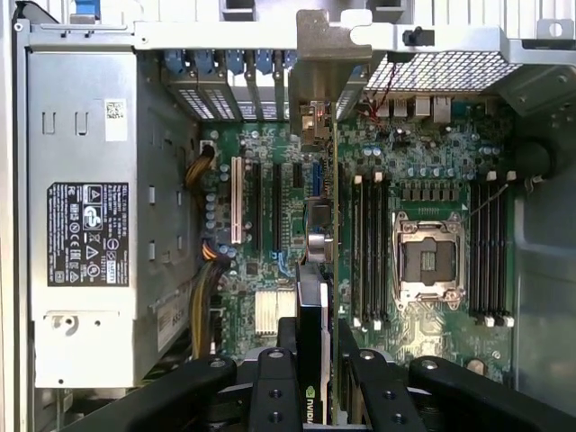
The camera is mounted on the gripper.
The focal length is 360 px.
nearer item, point (18,116) vs the gpu at pixel (317,261): the gpu at pixel (317,261)
point (422,207) depth: 36.6 centimeters
viewer distance to point (363,410): 8.9 centimeters
point (342,174) behind point (521,63) (depth): 12.7 centimeters
estimated depth of point (183,218): 31.7 centimeters
depth of point (251,32): 21.0 centimeters
the gpu at pixel (317,261) to point (183,218) straight line: 19.7 centimeters
Euclidean distance point (422,207) to point (342,174): 9.1 centimeters
